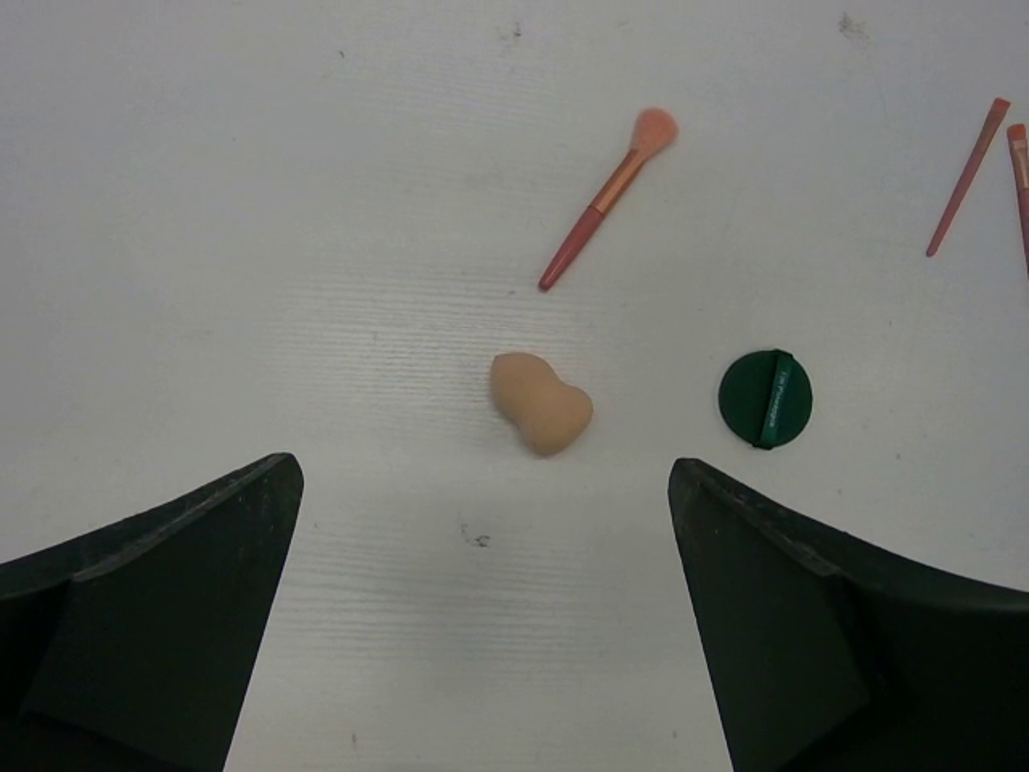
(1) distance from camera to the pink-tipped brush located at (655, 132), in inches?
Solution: Maybe 13.2 in.
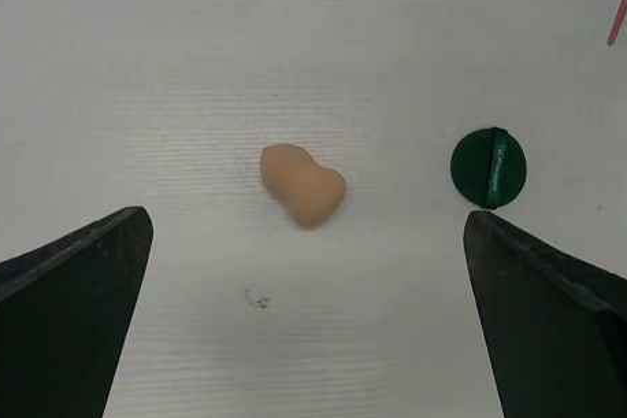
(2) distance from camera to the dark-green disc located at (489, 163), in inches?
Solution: Maybe 13.6 in.
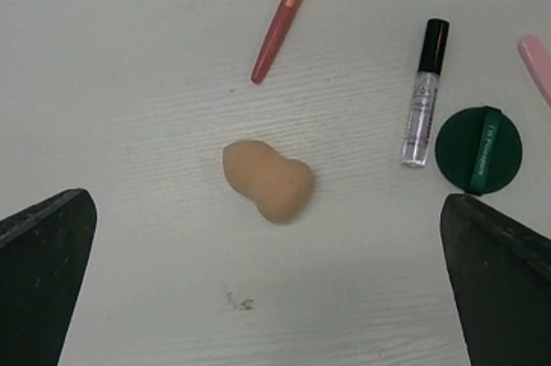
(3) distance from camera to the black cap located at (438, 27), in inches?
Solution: Maybe 13.9 in.
